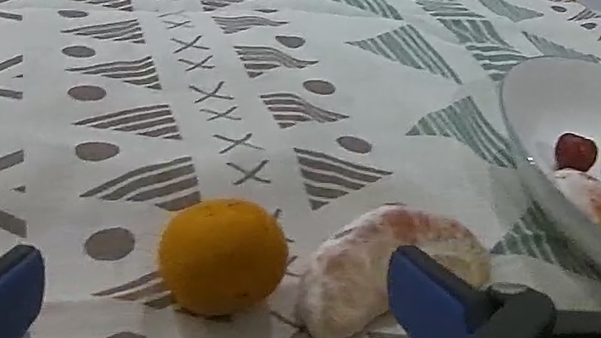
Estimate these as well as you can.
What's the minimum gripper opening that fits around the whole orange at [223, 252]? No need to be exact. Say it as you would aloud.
four centimetres

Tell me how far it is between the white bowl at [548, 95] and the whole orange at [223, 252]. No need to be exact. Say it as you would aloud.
twenty-four centimetres

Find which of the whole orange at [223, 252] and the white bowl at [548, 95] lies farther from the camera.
the white bowl

